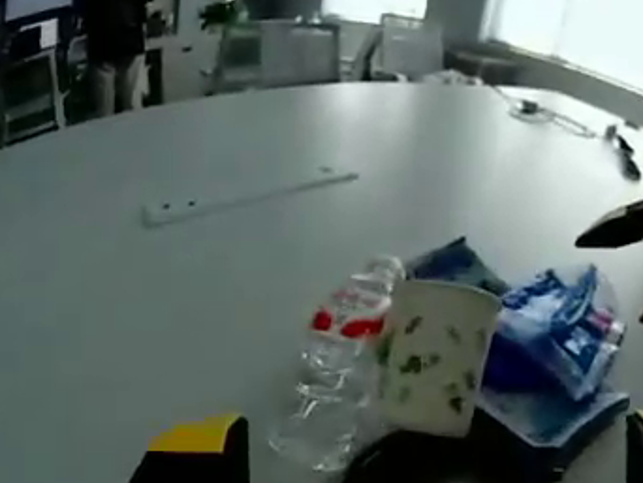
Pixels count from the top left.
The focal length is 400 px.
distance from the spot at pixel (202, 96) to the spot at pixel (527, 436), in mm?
Approximately 2701 millimeters.
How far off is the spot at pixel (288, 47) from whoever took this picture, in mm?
Approximately 1937 millimeters.
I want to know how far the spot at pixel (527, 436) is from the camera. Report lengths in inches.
Approximately 7.7 inches.
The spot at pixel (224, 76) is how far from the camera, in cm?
Approximately 218.1 centimeters.
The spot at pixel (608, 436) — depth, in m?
Approximately 0.202 meters.
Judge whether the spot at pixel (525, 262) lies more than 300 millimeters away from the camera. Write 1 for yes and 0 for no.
1
